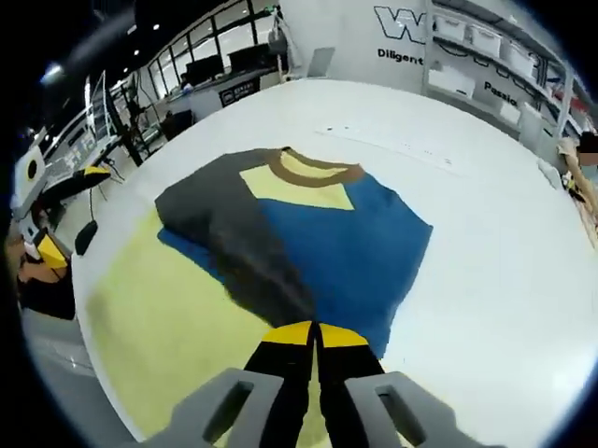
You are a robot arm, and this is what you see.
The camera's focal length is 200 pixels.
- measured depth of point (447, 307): 130 mm
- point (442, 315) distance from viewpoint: 127 mm
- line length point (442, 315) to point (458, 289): 32 mm
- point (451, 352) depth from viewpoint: 101 mm
